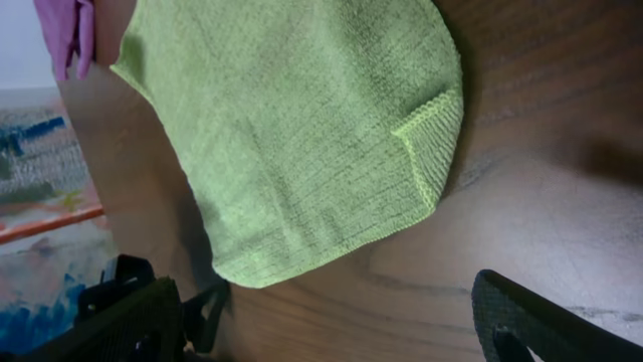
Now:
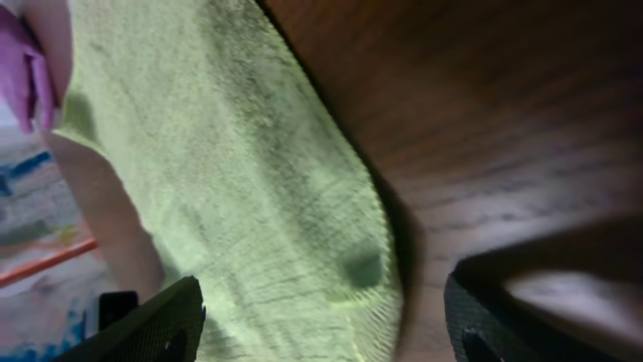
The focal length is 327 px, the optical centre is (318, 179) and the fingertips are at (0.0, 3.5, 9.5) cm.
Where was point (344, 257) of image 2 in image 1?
[407, 103]
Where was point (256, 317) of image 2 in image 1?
[300, 216]
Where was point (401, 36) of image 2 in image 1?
out of view
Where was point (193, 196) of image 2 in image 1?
[251, 105]
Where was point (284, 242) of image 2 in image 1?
[349, 109]
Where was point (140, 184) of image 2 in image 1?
[186, 117]
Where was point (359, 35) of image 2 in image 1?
out of view
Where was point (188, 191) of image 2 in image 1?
[246, 101]
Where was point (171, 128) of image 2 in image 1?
[239, 40]
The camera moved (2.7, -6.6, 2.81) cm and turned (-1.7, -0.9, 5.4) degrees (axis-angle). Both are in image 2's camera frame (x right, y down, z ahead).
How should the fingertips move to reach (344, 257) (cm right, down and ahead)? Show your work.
Same point in image 1: (407, 103)
Lens distortion: small
Corrected for the turn = (407, 103) rotated by (1.7, 0.9, -5.4) degrees = (405, 84)
Parallax in y = 84 − 257 = -173 px
Pixels from centre = 84 − 179 = -95 px
Depth = (focal length × move down − pixels from centre × move ahead) / parallax = (327 × (-6.6) − (-95) × 2.81) / (-173) = (-2158.2 − (-266.95)) / (-173) = -1891.25 / (-173) = 10.9 cm
Right of the camera = (x − centre x) × depth / focal length = (344 − 318) × 10.9 / 327 = 0.9 cm
Down from the camera = (y − centre y) × depth / focal length = (257 − 179) × 10.9 / 327 = 2.6 cm
Offset = (right, down, depth) − fingertips = (0.9, 2.6, 10.9) − (0.0, 3.5, 9.5) = (0.9, -0.9, 1.4) cm
Between the fingers? no
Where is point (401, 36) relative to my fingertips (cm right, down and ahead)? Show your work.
Same point in image 1: out of view, so can't triangulate
Estimated depth ≈ 7.6 cm
Right of the camera = (x − centre x) × depth / focal length = (401 − 318) × 7.6 / 327 = 1.9 cm
Down from the camera = (y − centre y) × depth / focal length = (36 − 179) × 7.6 / 327 = -3.3 cm
Offset = (right, down, depth) − fingertips = (1.9, -3.3, 7.6) − (0.0, 3.5, 9.5) = (1.9, -6.8, -1.9) cm
Between the fingers? no
